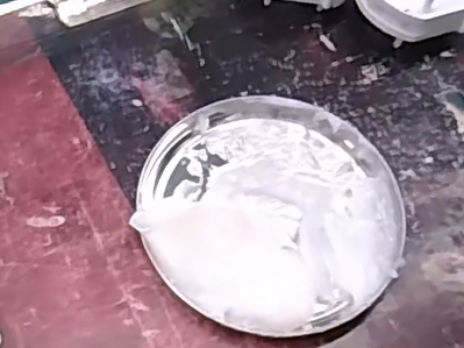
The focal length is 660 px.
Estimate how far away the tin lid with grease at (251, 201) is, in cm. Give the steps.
Edge pixels: (129, 218), (405, 218)
Actual size ≈ 13.6 cm
Size in pixels = 405 - 129 = 276 px
Distance from the camera = focal length · actual size / size in pixels = 660 · 13.6 / 276 = 32.5 cm
